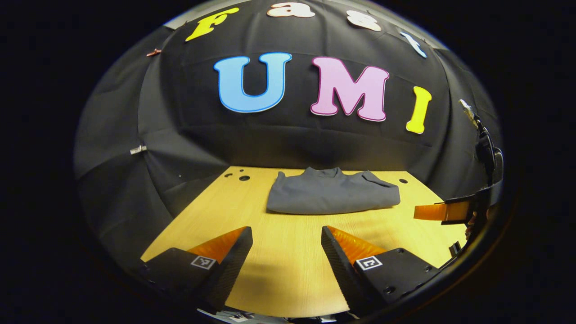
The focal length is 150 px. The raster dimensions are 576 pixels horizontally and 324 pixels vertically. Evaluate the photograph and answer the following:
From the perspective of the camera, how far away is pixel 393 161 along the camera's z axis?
0.652 meters

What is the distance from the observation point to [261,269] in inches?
9.30

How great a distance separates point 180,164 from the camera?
63.8 cm

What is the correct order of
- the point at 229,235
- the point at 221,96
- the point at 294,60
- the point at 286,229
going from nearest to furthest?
the point at 229,235 < the point at 286,229 < the point at 294,60 < the point at 221,96

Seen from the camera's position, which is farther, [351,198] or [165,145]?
[165,145]

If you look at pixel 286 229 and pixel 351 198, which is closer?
pixel 286 229

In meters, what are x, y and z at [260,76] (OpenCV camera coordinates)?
(-0.110, -0.417, 0.474)

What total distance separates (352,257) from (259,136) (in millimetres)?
635

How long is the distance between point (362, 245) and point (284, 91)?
0.596 meters

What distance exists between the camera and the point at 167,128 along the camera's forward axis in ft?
1.804

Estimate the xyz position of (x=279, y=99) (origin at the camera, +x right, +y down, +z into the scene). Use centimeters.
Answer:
(-3.4, -30.8, 52.9)

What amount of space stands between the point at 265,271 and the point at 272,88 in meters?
0.672

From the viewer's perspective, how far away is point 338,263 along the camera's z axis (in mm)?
87

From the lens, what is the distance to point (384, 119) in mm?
522

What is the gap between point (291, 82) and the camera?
0.486 m

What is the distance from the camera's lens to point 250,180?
65.1cm

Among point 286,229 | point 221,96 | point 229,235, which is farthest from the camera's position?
point 221,96

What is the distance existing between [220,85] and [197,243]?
67.6 cm

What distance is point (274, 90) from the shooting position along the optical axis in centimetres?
50.6

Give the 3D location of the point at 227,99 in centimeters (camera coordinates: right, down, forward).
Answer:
(-26.0, -33.2, 52.8)

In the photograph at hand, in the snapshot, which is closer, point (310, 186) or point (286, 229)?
point (286, 229)

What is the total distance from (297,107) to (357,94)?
0.267 m

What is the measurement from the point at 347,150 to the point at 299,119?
0.287m
